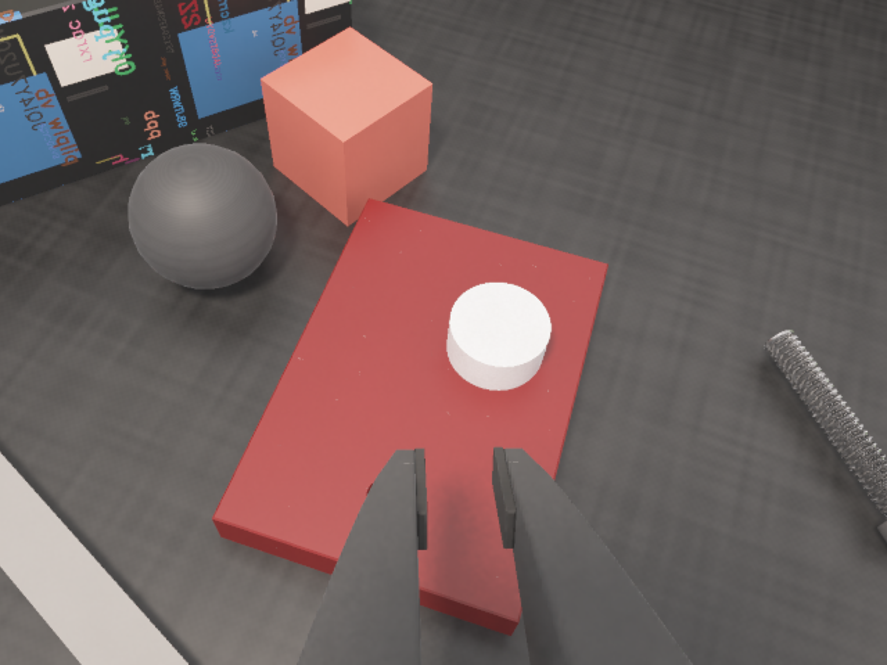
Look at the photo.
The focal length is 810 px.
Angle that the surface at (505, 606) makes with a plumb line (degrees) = 89
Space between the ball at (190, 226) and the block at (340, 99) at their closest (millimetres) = 19
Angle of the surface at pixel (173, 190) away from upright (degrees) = 67
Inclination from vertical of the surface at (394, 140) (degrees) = 0
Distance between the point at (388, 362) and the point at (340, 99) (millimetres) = 85
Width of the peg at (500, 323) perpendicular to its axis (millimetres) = 27
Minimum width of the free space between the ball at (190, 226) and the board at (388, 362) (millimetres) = 20
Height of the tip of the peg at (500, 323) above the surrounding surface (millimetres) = 13
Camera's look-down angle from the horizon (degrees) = 57
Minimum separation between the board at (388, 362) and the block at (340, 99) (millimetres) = 5
